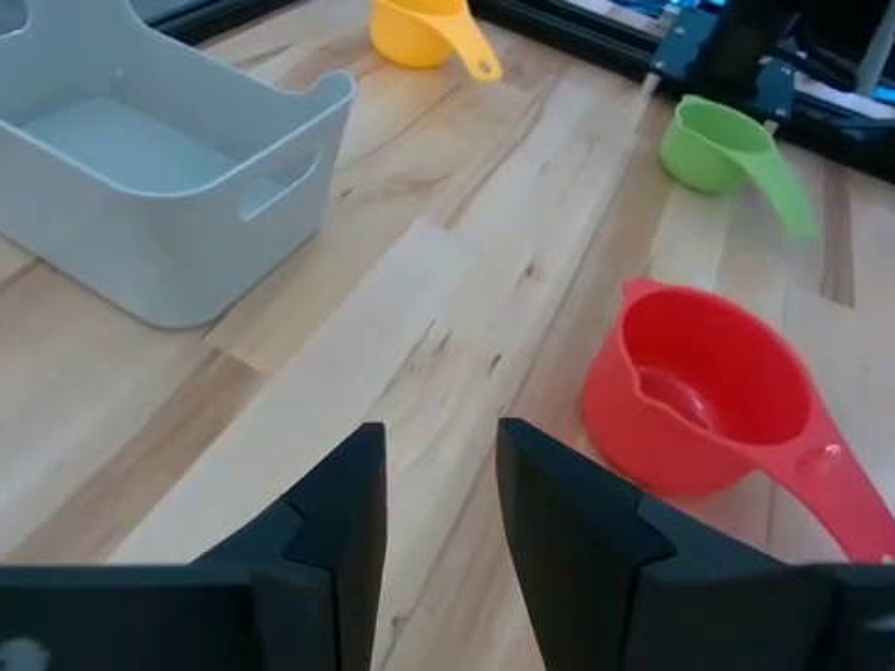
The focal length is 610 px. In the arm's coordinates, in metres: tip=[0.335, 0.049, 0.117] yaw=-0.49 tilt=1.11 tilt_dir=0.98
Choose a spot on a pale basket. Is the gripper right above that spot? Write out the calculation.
Pale basket: pixel (101, 151)
Spot straight below the gripper: (338, 654)
Error right in the picture ≈ -0.153 m
Error up in the picture ≈ 0.256 m
Picture right, in the arm's axes = (cos(yaw), sin(yaw)) = (cos(-0.49), sin(-0.49)) = (0.882, -0.471)
Picture up, in the arm's axes = (-sin(yaw), cos(yaw)) = (0.471, 0.882)
Move = error right × picture right + error up × picture up = -0.153 × (0.882, -0.471) + 0.256 × (0.471, 0.882) = (-0.014, 0.298) m
New position = tip + move = (0.335, 0.049) + (-0.014, 0.298) = (0.321, 0.347) m
Distance to move = √((-0.014)² + 0.298²) = 0.298 m
Lined up (within 0.02 m)? 0.298 ≥ 0.02, so no
